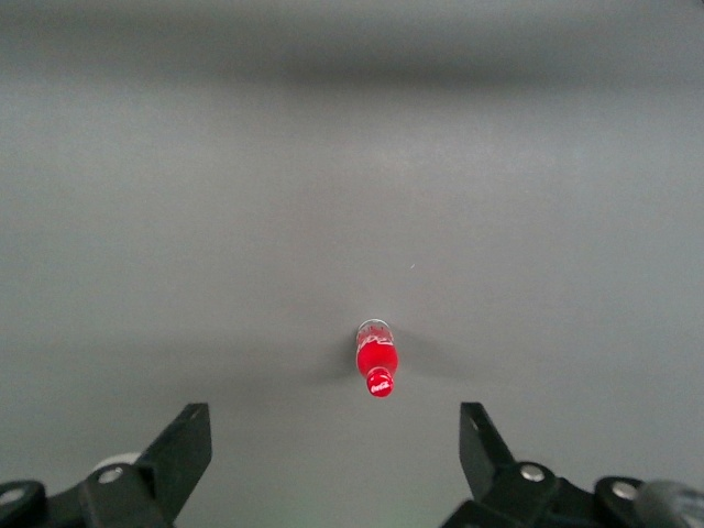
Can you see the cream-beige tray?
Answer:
Nope
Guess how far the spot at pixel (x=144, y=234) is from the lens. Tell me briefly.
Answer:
The spot at pixel (x=144, y=234) sits about 61.7 cm away.
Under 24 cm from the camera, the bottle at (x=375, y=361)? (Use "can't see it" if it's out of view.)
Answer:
Nope
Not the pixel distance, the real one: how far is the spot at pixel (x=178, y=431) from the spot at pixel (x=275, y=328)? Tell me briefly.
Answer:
It comes to 52.0 cm.
